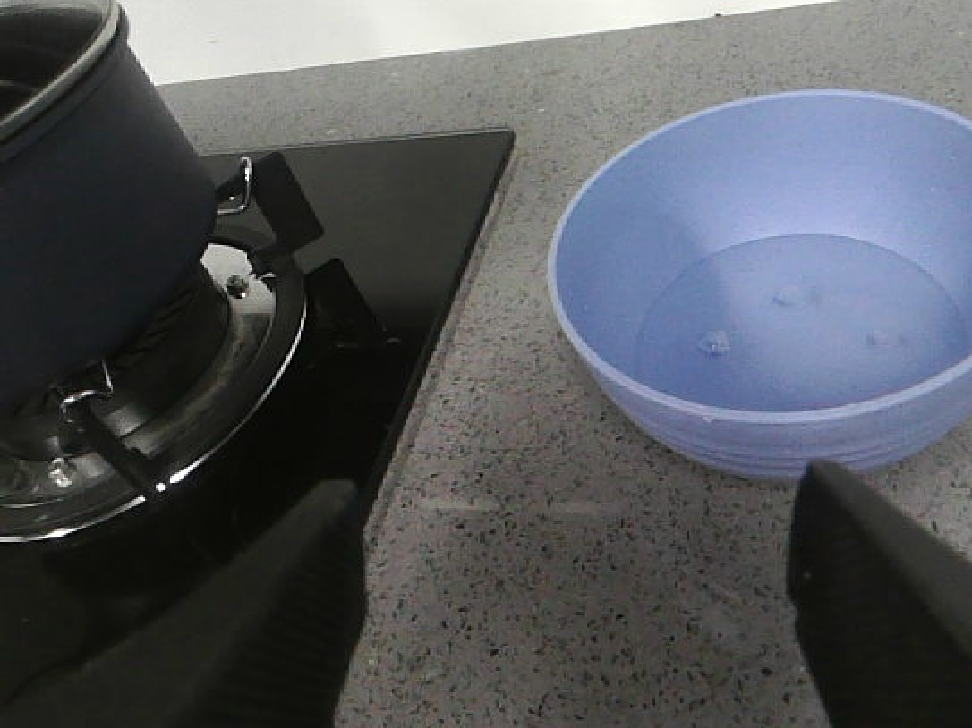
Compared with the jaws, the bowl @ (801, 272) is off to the right.
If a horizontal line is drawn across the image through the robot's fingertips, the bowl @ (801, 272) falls above it.
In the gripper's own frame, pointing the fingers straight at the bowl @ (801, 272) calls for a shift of 85 millimeters to the right and 36 millimeters down.
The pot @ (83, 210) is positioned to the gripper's left.
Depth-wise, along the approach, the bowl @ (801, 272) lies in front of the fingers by 211 millimeters.
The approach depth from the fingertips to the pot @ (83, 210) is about 188 millimeters.
